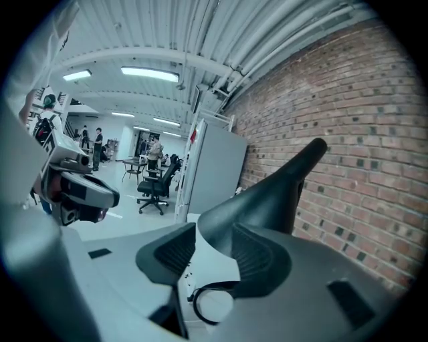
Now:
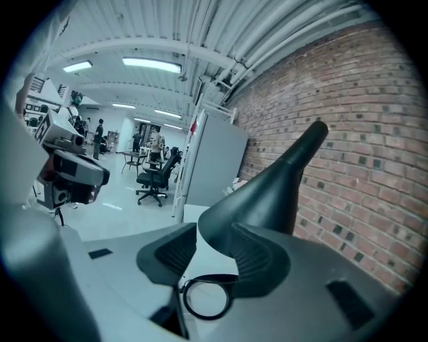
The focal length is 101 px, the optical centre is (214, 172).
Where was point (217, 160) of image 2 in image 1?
[217, 168]
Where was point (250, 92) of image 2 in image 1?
[247, 99]
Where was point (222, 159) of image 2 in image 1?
[222, 167]
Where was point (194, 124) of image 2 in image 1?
[194, 133]
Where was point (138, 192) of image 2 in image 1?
[139, 200]
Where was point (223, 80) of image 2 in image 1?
[220, 88]
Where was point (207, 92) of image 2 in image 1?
[205, 100]
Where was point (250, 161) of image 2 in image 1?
[250, 167]
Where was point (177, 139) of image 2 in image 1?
[176, 147]
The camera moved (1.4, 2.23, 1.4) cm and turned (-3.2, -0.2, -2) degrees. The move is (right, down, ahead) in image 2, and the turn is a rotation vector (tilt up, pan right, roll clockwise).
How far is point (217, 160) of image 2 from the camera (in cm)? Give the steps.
In image 1: (217, 168)
Lens distortion: small
With the camera's turn undone = (217, 168) rotated by (3.2, 0.2, 2) degrees = (218, 162)
Disparity in y = 162 - 160 = 2 px, too small to triangulate
Estimated depth ≈ 100.5 cm
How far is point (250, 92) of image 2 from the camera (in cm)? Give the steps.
In image 1: (247, 99)
Lens distortion: too large to triangulate
Estimated depth ≈ 126.8 cm
